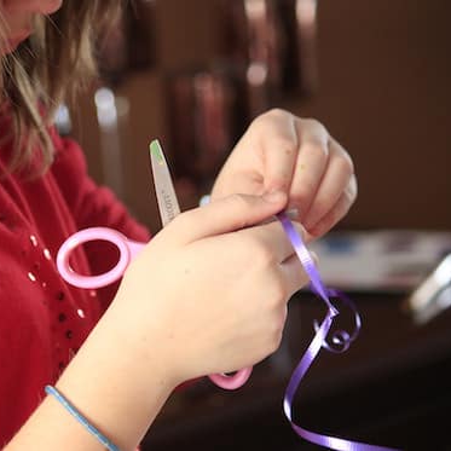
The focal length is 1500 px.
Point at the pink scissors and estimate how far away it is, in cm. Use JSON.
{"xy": [134, 247], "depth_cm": 82.0}
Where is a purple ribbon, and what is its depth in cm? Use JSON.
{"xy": [318, 343], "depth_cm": 78.7}
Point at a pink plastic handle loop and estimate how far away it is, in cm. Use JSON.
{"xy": [87, 237], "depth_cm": 78.8}
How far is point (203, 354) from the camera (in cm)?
77.7
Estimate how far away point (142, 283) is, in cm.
77.5
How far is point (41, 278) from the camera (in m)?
0.916
